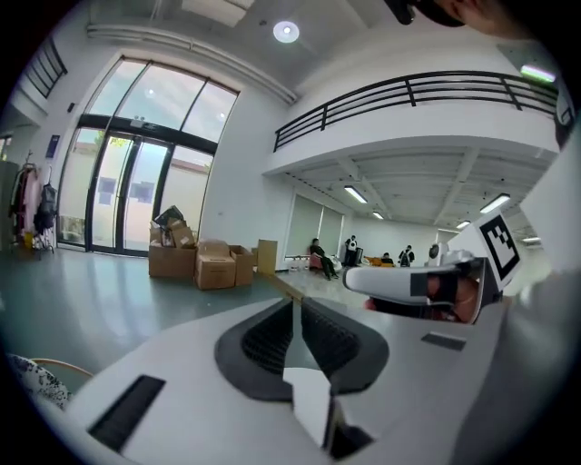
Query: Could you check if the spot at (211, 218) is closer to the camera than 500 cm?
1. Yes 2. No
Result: 1
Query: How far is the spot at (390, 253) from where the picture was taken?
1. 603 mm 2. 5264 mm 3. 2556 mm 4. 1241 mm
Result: 2
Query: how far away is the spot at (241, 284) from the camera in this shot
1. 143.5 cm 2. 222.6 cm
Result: 2
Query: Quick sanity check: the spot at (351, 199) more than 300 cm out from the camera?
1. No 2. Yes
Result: 2
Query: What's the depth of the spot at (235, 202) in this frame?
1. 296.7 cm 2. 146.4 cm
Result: 1
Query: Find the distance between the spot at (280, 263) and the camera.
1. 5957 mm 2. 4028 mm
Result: 2
